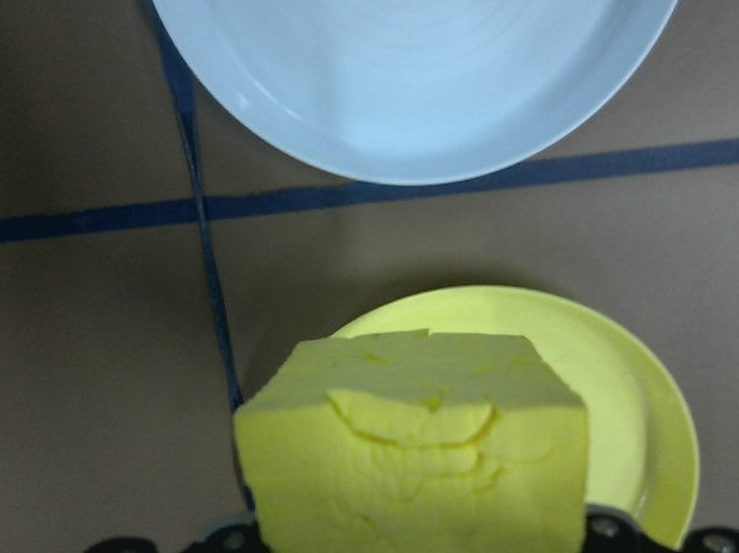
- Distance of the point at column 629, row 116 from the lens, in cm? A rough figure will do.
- 21 cm
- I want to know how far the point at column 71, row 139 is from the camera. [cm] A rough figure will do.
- 22 cm
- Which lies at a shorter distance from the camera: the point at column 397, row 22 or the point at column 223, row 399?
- the point at column 397, row 22
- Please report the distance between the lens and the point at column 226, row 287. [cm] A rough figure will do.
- 24 cm
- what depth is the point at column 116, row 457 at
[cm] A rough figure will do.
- 26 cm
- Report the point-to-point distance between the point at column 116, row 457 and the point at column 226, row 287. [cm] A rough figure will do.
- 10 cm
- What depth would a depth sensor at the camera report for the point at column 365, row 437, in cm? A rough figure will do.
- 10 cm
